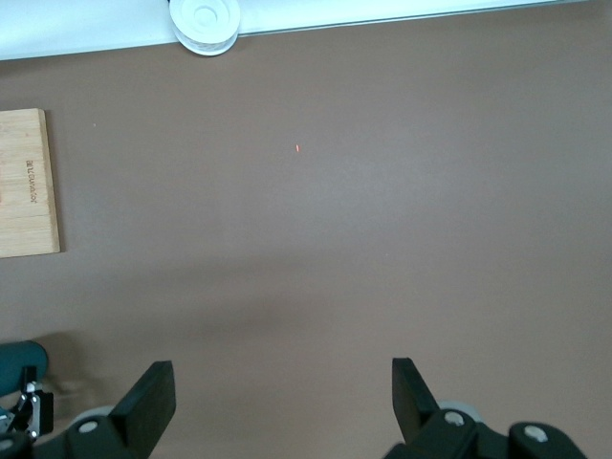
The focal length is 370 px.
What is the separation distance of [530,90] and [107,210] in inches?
28.38

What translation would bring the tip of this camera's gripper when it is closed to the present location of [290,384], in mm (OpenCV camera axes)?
(-20, 199, 456)

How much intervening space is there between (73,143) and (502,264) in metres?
0.737

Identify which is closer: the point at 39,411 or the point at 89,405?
the point at 39,411

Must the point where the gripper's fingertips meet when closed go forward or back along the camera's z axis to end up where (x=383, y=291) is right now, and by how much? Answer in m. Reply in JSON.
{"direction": "forward", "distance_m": 0.448}

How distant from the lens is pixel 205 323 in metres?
0.616

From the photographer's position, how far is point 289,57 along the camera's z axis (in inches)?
23.53

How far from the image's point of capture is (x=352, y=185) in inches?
23.82

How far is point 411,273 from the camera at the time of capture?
0.610 m

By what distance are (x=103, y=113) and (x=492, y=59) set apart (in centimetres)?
64.2

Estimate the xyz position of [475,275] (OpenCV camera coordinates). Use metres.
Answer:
(0.277, 0.074, 0.609)

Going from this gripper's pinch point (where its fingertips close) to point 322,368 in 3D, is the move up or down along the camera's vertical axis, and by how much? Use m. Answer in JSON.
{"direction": "down", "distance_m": 0.171}

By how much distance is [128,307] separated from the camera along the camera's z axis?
0.616m

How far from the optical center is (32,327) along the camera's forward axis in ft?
2.022

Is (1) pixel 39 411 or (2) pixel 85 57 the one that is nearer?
(1) pixel 39 411

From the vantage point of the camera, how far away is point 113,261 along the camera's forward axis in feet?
2.013

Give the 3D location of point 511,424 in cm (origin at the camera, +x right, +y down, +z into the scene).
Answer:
(34.2, 32.6, 61.9)

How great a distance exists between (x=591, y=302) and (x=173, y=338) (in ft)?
2.294

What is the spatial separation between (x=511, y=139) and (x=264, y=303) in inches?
19.15

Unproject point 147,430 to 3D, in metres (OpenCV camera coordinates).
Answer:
(-0.054, 0.067, 0.124)

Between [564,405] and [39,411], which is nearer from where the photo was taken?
[39,411]

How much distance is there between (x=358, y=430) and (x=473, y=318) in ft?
0.889

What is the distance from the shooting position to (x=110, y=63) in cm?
60.1

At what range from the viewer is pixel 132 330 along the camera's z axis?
618 mm

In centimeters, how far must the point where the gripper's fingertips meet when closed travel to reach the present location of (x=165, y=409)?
5.0
